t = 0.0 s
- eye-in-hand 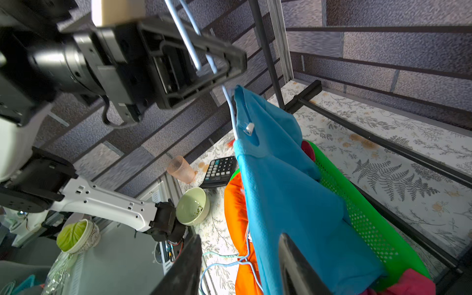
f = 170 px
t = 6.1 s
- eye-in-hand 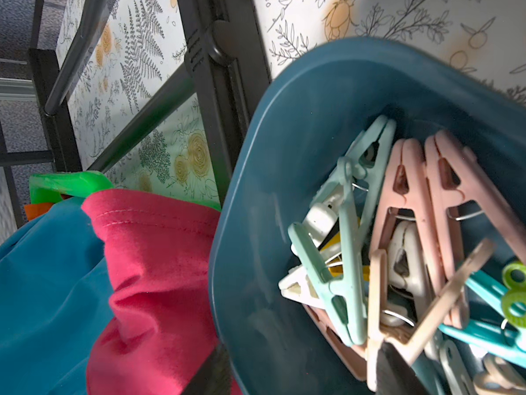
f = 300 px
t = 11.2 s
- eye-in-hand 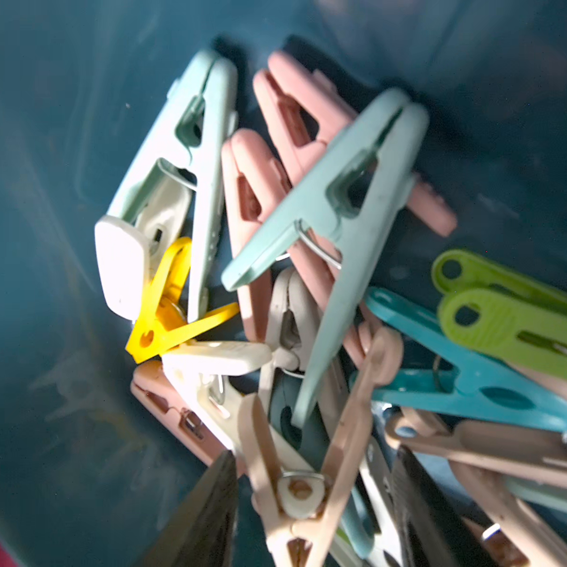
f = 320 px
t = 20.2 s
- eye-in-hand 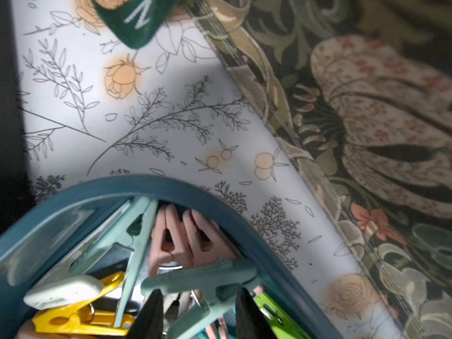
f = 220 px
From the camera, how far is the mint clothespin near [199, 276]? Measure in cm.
10.1 cm
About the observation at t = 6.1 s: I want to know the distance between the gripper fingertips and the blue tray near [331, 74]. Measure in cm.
8.7 cm
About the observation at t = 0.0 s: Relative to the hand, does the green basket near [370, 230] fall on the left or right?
Right
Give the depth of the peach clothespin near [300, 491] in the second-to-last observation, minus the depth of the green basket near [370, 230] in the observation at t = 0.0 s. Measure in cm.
-22.6 cm
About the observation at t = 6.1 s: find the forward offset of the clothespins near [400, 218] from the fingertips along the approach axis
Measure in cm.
5.3 cm
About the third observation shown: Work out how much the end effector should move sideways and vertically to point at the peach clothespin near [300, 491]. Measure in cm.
Left: 0.4 cm, down: 0.0 cm
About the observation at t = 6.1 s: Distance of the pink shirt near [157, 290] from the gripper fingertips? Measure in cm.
8.9 cm
